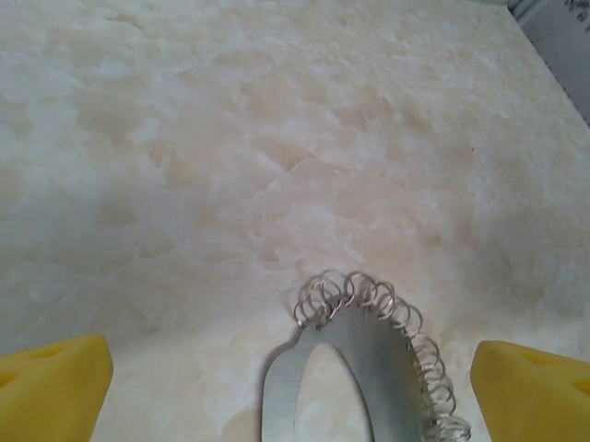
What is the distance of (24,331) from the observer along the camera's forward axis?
179 millimetres

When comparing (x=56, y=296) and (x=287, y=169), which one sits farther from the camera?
(x=287, y=169)

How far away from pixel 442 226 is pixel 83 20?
0.333m

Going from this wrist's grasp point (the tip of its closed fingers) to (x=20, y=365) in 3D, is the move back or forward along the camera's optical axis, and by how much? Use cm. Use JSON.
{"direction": "back", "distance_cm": 2.0}

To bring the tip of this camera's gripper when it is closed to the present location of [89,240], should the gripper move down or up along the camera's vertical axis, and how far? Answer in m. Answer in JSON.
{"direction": "up", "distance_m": 0.025}

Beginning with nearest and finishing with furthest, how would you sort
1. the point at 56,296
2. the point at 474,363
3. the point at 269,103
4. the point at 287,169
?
the point at 474,363 → the point at 56,296 → the point at 287,169 → the point at 269,103

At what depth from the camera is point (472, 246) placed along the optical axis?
1.061ft

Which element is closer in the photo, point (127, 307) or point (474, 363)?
point (474, 363)

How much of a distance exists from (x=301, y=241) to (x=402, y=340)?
100mm

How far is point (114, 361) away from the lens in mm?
188

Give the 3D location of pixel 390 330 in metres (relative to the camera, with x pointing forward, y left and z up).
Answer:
(0.256, -0.072, -0.075)

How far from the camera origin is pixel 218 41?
12.31 inches

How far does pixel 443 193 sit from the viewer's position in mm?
339

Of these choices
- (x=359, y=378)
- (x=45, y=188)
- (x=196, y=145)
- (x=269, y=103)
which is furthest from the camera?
(x=269, y=103)

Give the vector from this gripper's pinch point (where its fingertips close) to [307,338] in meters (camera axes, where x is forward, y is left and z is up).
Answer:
(0.137, -0.011, -0.039)

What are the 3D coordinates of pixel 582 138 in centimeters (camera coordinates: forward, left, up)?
(49.4, -40.4, 11.8)

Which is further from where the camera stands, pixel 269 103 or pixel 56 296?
pixel 269 103

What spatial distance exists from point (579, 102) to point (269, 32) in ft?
1.848

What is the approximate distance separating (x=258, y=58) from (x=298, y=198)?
141mm

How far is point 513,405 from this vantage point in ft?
0.259

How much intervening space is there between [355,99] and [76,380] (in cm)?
32.8

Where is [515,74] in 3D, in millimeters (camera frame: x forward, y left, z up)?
(501, -317, 210)

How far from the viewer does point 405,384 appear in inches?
9.57

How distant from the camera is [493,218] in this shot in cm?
35.0

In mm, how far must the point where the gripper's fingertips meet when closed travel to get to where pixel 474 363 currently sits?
48

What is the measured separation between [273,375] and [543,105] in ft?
1.705

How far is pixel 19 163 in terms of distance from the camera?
0.212 meters
